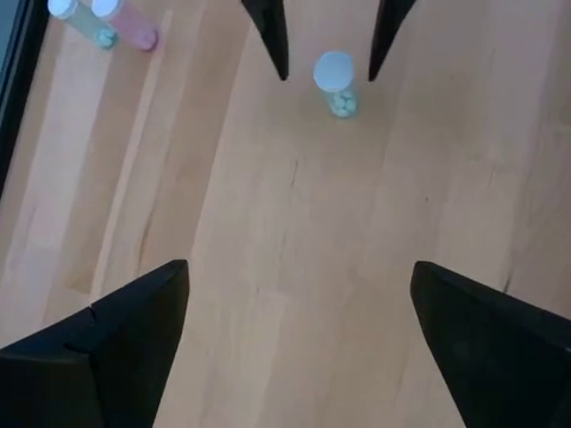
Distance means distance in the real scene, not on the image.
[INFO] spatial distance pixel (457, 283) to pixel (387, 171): 21.6cm.
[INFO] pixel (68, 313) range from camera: 36.0cm.
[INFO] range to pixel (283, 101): 32.9cm.
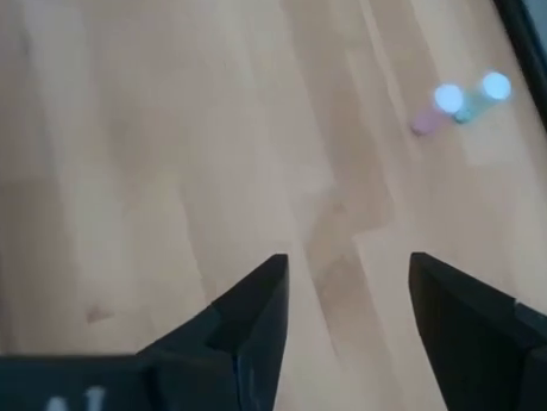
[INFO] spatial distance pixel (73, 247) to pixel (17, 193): 6.5cm.
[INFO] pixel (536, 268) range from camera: 35.9cm.
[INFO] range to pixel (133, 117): 36.1cm.
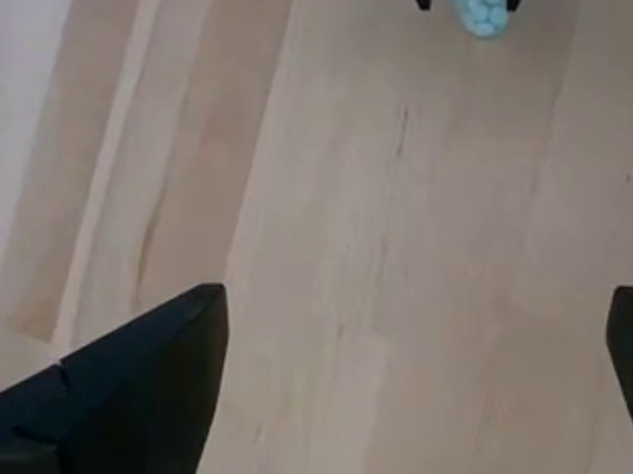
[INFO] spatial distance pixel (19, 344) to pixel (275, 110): 20.0cm.
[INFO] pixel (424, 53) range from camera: 31.3cm.
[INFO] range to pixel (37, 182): 39.1cm.
